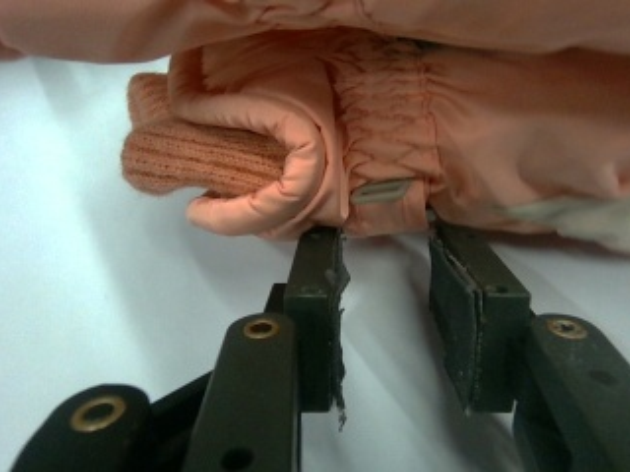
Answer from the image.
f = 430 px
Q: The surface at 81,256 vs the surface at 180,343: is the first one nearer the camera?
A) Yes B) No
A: B
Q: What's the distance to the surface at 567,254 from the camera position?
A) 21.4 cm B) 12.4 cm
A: B
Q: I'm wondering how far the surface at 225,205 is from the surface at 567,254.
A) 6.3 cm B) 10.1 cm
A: B
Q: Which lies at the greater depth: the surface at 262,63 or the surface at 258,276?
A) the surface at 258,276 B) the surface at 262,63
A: A
